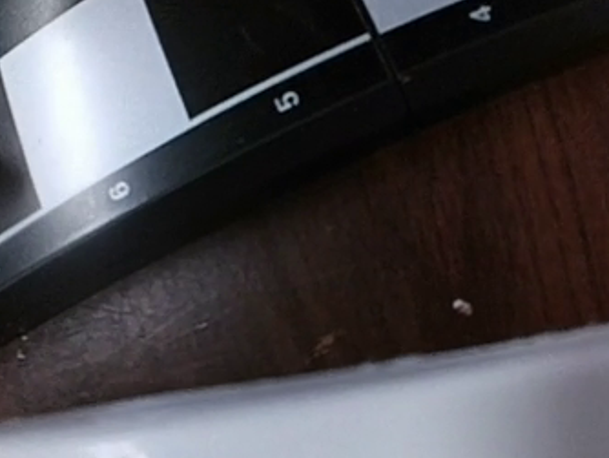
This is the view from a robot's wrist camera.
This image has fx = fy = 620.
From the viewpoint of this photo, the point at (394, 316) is 11 cm away.
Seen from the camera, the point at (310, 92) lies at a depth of 10 cm.
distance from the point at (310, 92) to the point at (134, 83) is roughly 3 cm
